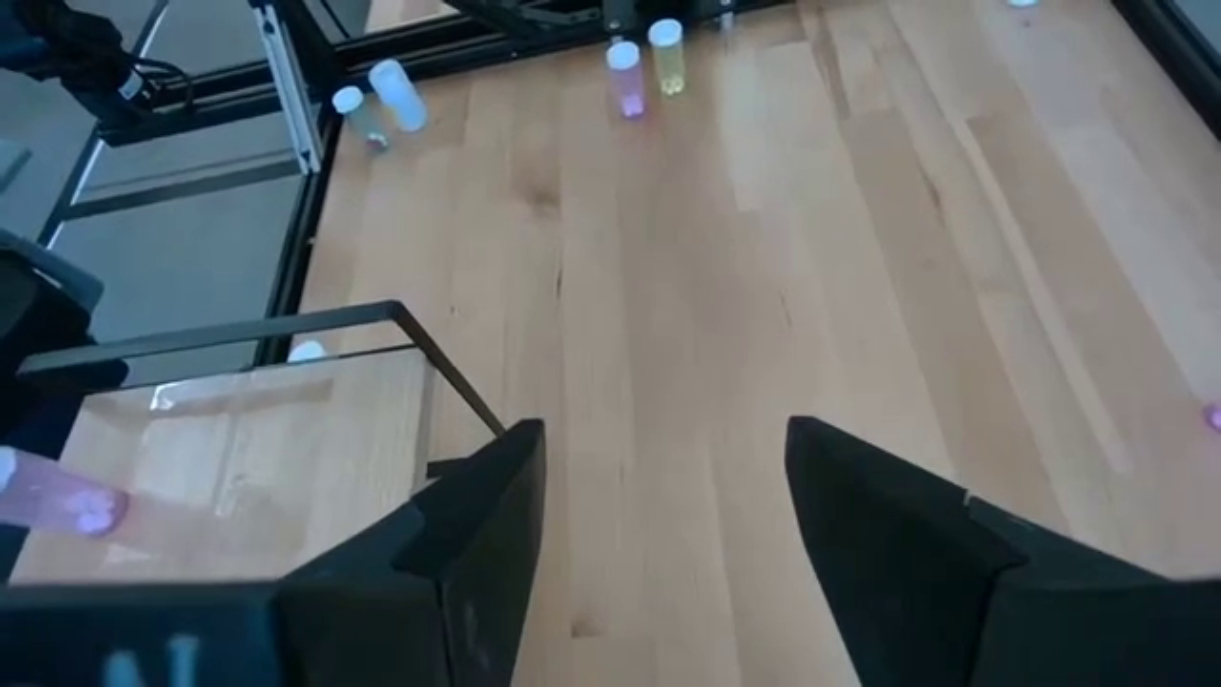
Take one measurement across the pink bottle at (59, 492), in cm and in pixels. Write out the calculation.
Physical span ≈ 2.8 cm
Endpoints: (48, 529), (66, 470)
Span in pixels = √((66 − 48)² + (529 − 470)²) = 62 px
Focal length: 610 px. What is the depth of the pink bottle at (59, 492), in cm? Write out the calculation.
Distance = focal length × physical span ÷ span in pixels = 610 × 2.8 ÷ 62 = 27.5 cm
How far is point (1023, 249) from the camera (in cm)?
42.0
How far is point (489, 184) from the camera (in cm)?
55.7
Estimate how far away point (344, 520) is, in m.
0.264
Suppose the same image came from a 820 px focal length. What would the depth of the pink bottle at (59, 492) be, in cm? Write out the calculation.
Distance = focal length × physical span ÷ span in pixels = 820 × 2.8 ÷ 62 = 37.0 cm
